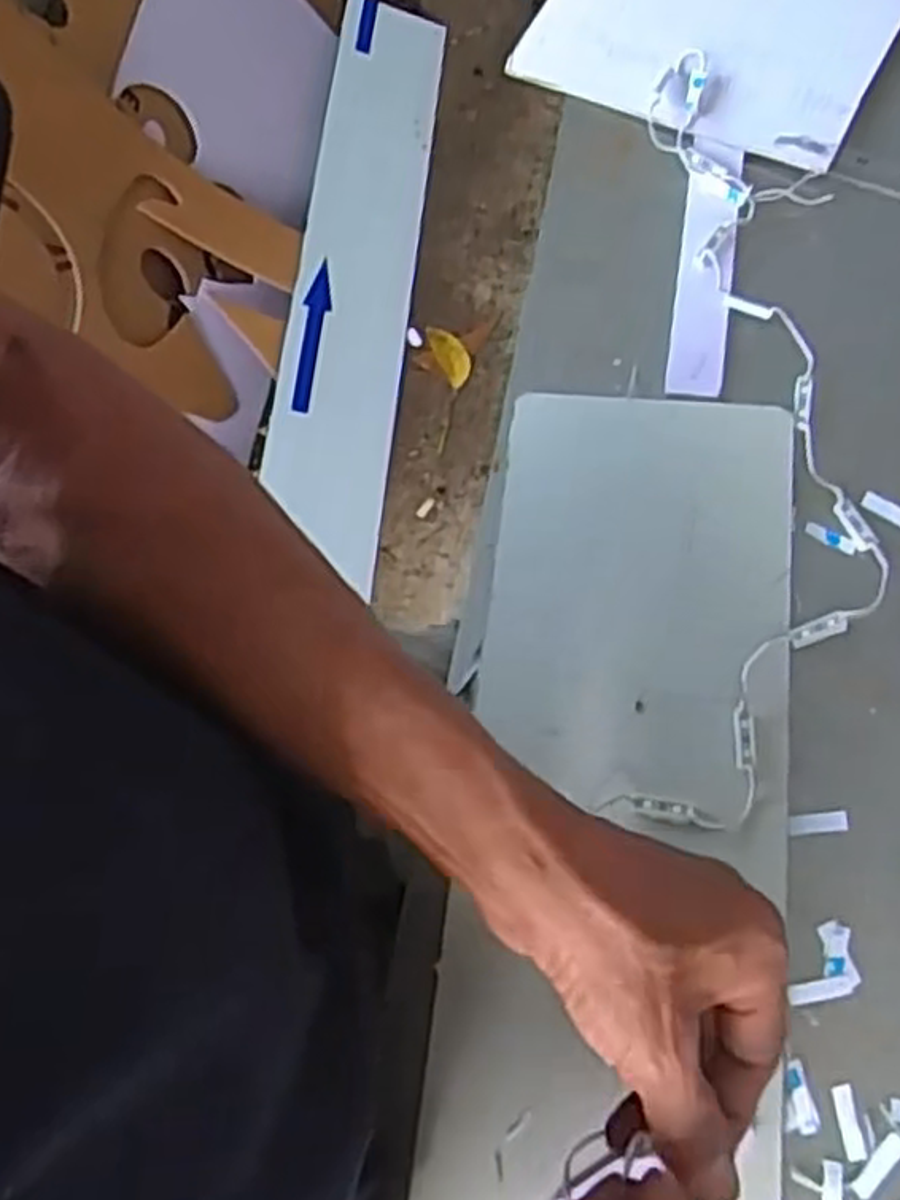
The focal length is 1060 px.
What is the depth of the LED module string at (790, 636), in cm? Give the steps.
Endpoints: (787, 314), (663, 828)
True size ≈ 24.7 cm
Size in the image = √((787 − 663)² + (828 − 314)²) = 529 px
Distance = focal length × true size / size in the image = 1060 × 24.7 / 529 = 49.5 cm
